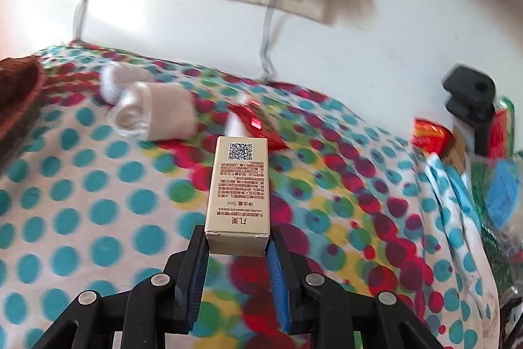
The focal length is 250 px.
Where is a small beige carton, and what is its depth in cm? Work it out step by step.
Location: (238, 213)
Endpoints: (209, 195), (269, 197)
Apparent size = sqrt((269 - 209)^2 + (197 - 195)^2) = 60 px
Physical size ≈ 2.8 cm
Depth = focal length * physical size / apparent size = 250 * 2.8 / 60 = 11.7 cm
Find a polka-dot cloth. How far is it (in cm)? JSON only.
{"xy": [90, 208], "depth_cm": 16.9}
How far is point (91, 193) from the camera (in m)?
0.178
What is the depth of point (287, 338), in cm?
12.7
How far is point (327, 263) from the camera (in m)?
0.169
